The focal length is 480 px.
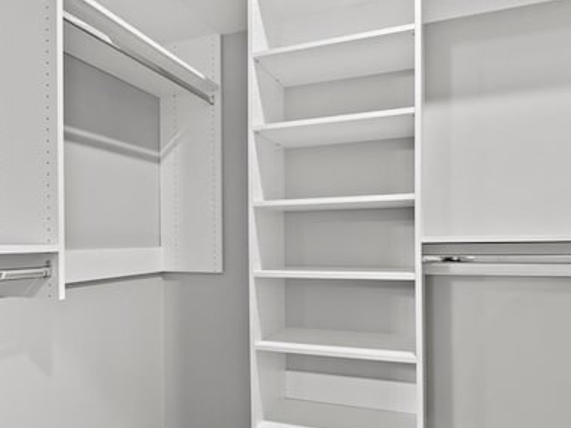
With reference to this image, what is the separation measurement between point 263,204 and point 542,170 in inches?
42.1

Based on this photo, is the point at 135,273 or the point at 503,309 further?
the point at 135,273

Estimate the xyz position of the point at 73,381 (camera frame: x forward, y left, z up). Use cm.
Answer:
(185, 84, -66)

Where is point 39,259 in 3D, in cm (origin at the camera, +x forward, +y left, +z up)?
(134, 69, -13)

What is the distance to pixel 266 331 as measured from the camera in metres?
1.93

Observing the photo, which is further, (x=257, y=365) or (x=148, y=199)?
(x=148, y=199)

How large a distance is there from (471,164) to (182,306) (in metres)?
1.49

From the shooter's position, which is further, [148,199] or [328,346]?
[148,199]

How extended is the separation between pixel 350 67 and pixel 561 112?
0.82 metres

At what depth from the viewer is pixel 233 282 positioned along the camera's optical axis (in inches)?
89.9

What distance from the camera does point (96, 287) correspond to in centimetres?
200

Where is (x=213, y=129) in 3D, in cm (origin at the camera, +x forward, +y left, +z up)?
(234, 35, 41)

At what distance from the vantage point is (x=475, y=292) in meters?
1.89

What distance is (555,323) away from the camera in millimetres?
1780

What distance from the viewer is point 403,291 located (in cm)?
199

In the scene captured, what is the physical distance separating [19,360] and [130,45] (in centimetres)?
120

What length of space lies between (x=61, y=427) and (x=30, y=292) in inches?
28.6

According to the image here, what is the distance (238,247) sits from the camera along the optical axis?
229 cm

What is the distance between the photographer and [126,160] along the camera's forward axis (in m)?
2.20

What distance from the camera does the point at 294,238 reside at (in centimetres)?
217

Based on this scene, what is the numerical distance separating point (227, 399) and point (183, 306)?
503 mm
